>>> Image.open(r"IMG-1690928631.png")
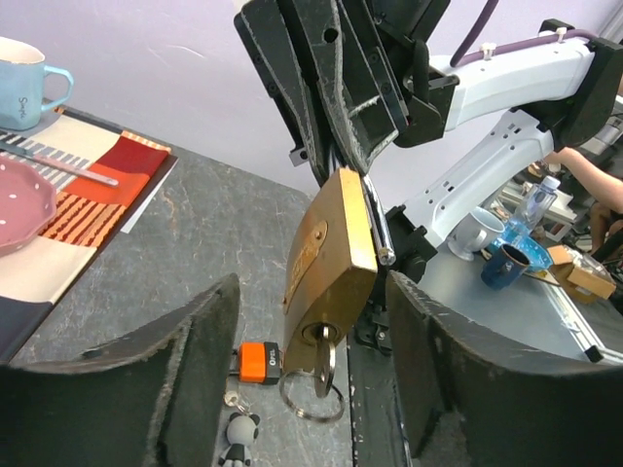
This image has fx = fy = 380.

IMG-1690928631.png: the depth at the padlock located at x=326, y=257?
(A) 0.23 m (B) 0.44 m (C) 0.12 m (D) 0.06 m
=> C
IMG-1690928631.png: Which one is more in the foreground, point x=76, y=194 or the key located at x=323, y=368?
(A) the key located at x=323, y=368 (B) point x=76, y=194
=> A
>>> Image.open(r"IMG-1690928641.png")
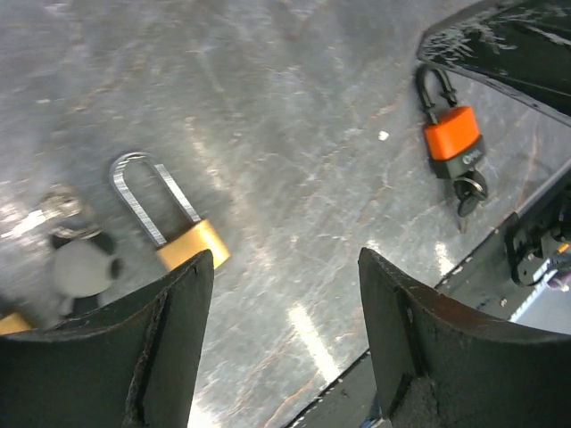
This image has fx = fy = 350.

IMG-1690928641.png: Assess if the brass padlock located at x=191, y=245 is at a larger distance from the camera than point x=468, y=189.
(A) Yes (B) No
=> B
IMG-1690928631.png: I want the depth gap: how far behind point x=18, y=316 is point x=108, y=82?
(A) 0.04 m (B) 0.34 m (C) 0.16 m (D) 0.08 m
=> B
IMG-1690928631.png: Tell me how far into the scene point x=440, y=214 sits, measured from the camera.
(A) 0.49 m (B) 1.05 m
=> A
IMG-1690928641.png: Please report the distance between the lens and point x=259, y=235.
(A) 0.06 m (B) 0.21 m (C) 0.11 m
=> B
